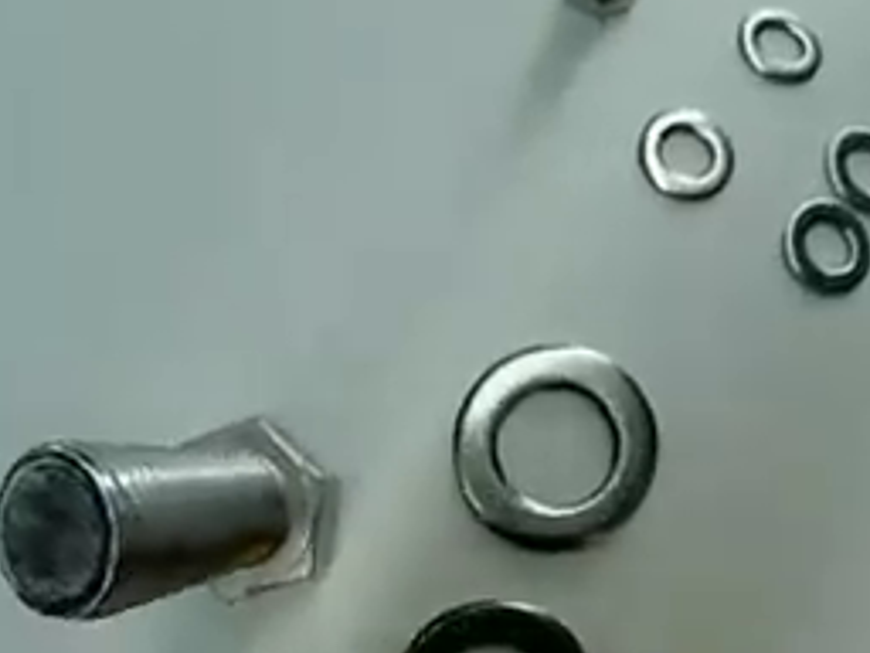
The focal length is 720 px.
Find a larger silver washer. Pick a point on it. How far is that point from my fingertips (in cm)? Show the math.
Where the fingertips would meet: at (482, 647), depth ≈ 12.4 cm
Larger silver washer: at (531, 522), depth ≈ 12.7 cm
Forward = object depth − fingertip depth = 12.7 − 12.4 = 0.3 cm
Right of the fingertips ≈ 0.9 cm
Down from the fingertips ≈ -2.3 cm
Distance = √(forward² + right² + down²) = √(0.3² + 0.9² + (-2.3)²) = 2.5 cm
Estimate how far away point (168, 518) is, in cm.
7.5
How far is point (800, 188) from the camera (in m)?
0.137
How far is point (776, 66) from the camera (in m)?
0.140
